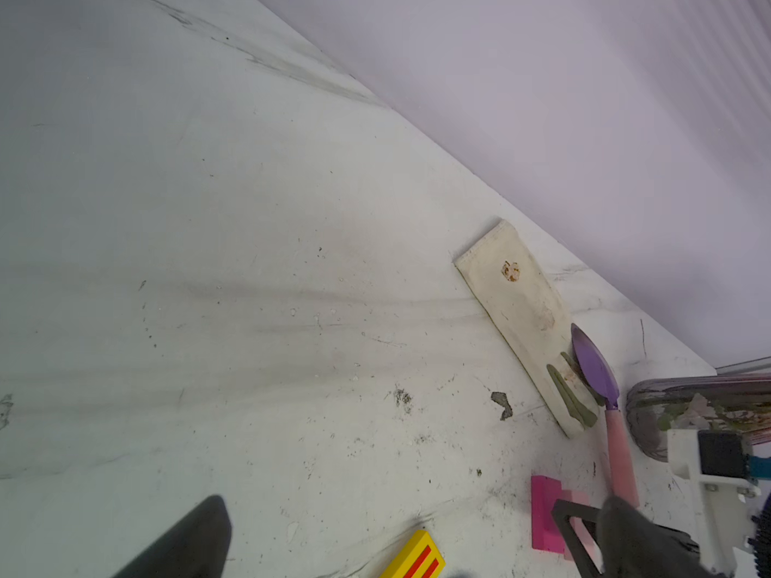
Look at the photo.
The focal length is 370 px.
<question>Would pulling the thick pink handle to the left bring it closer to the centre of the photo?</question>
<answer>yes</answer>
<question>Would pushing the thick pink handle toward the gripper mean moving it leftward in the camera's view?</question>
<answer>yes</answer>
